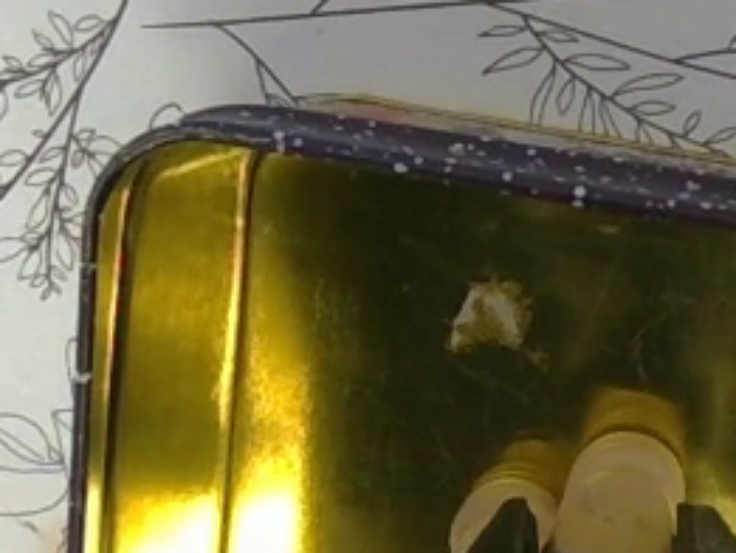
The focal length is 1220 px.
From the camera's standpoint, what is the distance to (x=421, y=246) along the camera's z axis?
17.2cm

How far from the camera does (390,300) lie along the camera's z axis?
0.574 feet

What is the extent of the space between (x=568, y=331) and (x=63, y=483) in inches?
3.33

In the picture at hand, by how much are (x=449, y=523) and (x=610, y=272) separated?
4.5 cm

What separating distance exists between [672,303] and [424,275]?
35 mm

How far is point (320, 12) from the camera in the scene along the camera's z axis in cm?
17.7

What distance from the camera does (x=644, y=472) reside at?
149 millimetres

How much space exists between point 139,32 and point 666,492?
98mm

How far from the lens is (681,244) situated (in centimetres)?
16.2

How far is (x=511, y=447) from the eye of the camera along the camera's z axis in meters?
0.17

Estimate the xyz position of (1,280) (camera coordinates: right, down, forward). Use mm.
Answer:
(-53, 1, 197)

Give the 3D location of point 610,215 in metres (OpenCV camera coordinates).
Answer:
(0.033, -0.008, 0.165)

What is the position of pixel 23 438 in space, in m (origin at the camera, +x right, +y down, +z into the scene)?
(-0.052, 0.026, 0.201)

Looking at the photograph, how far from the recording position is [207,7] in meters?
0.18

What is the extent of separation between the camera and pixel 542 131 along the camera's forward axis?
0.560ft

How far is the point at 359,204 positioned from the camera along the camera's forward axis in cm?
17.2
